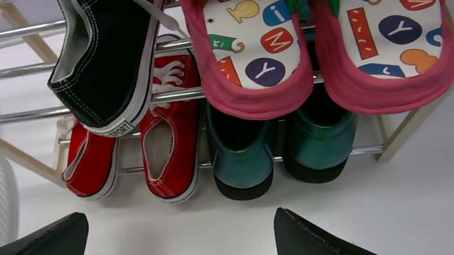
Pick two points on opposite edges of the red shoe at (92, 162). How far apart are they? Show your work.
Real size ≈ 6.4 cm
Edges: (67, 157), (116, 168)
Size in the image = sqrt((116 - 67)^2 + (168 - 157)^2) = 50 px
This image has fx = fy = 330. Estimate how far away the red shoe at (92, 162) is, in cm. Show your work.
Distance = focal length * real size / size in the image = 330 * 6.4 / 50 = 42.2 cm
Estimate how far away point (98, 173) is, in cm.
40.8
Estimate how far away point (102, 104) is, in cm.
23.7
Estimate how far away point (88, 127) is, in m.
0.255
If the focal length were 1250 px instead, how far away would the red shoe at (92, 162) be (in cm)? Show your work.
Distance = focal length * real size / size in the image = 1250 * 6.4 / 50 = 160.0 cm
